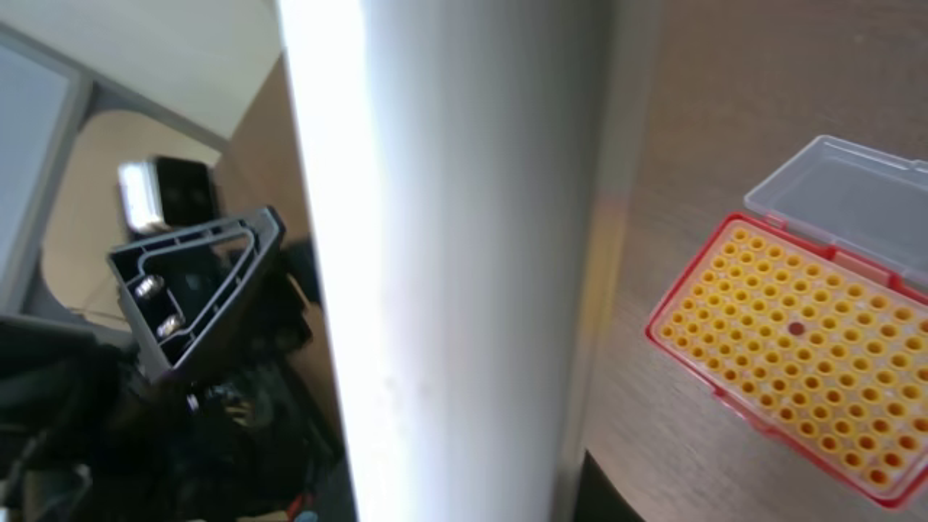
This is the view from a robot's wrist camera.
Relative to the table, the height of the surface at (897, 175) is 0.000 m.
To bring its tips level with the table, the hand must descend 0.245 m.
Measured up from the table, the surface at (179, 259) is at 0.239 m.
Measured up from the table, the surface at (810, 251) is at 0.057 m.
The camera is 0.330 m above the table.
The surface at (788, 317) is 0.056 m above the table.
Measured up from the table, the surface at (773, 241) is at 0.057 m.
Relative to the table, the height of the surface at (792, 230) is 0.050 m.
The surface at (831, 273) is 0.058 m above the table.
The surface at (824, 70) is 0.000 m above the table.
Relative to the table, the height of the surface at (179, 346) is 0.232 m.
